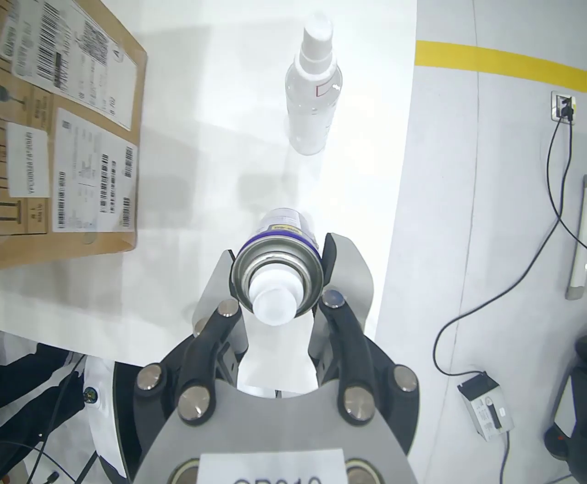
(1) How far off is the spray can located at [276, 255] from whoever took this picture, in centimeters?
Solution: About 10.0 centimeters.
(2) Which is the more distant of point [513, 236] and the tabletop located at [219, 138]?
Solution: Point [513, 236].
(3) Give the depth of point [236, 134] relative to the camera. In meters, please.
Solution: About 0.249 meters.
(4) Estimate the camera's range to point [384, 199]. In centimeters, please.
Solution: About 24.4 centimeters.
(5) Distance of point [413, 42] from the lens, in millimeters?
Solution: About 228 millimeters.
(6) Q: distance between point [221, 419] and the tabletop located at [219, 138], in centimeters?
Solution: About 26.1 centimeters.
